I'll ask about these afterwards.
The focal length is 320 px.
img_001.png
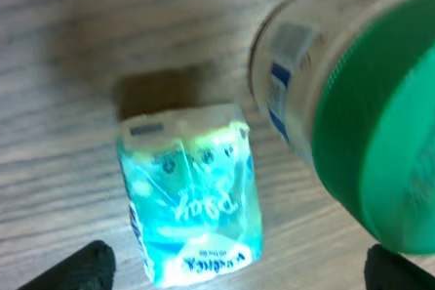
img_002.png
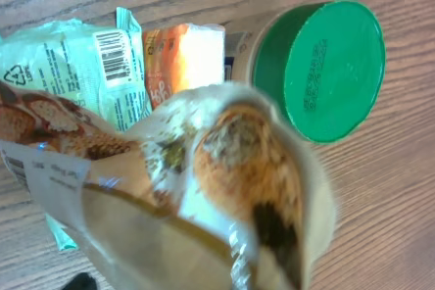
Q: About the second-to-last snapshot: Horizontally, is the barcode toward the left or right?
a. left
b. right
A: b. right
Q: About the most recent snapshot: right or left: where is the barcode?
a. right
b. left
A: b. left
